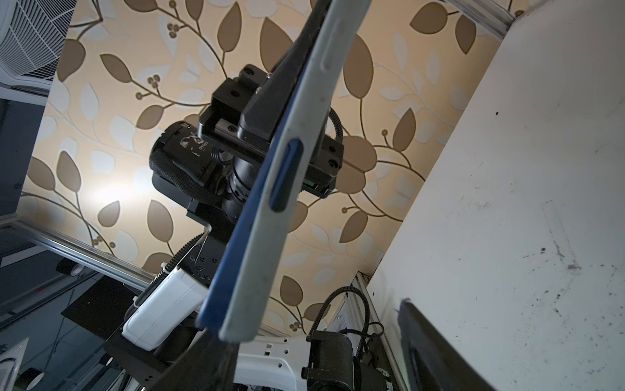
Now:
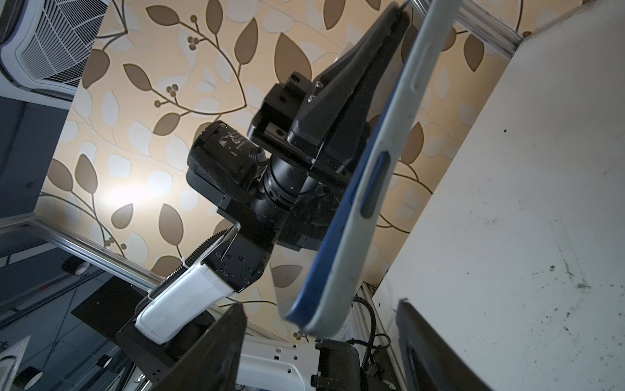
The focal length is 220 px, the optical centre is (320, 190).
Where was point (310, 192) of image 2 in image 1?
moved
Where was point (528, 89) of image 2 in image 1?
[520, 69]
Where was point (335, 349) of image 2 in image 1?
[327, 339]
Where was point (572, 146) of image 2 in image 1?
[564, 125]
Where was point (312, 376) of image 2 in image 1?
[303, 369]
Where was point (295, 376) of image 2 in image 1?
[285, 370]
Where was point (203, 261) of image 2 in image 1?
moved
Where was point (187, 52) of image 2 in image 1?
[167, 40]
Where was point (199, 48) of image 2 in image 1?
[180, 35]
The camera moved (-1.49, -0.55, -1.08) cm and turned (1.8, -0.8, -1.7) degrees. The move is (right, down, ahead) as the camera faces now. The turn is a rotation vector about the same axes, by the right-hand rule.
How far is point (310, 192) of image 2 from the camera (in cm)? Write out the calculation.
Same point in image 1: it moved, so can't triangulate
Depth ≈ 18.1 cm
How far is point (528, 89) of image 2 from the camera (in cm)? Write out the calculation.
Same point in image 1: (520, 69)
Lens distortion: small, but non-square pixels can throw off triangulation
Depth ≈ 43.8 cm
